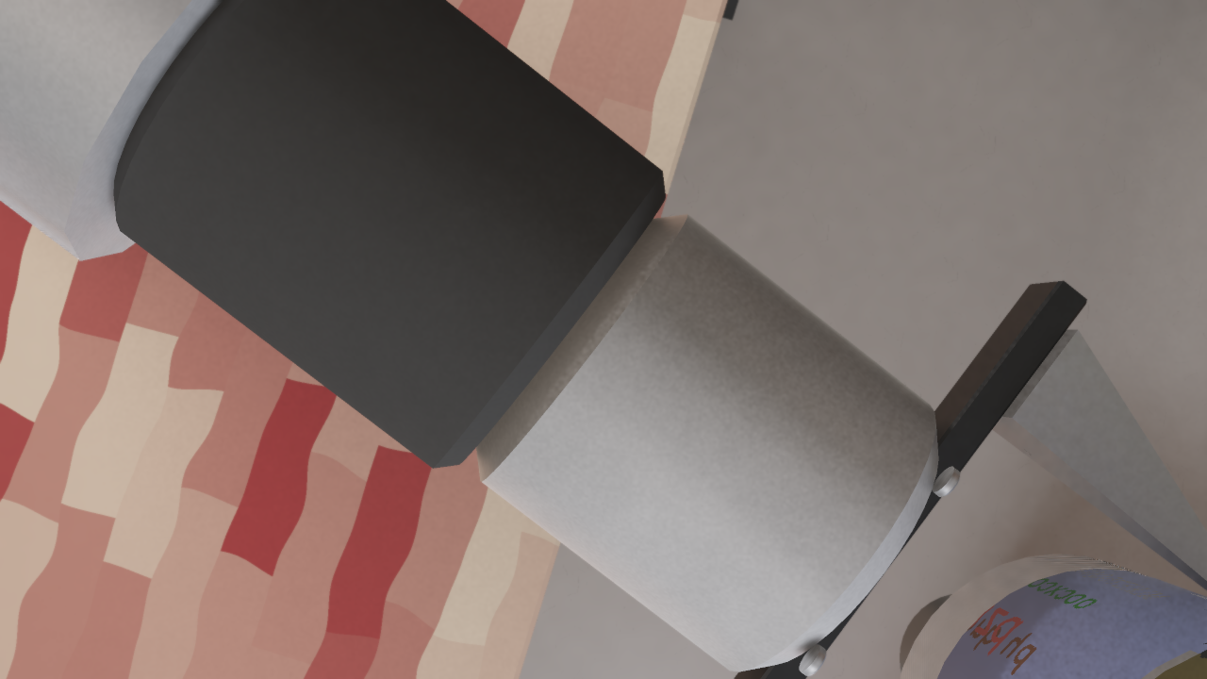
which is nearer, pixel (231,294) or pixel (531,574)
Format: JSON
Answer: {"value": "pixel (231,294)"}
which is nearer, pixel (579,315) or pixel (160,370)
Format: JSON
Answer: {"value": "pixel (579,315)"}
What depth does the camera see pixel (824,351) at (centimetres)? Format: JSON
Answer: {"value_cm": 20.4}
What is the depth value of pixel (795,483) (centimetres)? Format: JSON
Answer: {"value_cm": 19.3}
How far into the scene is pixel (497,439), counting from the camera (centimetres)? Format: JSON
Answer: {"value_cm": 20.2}
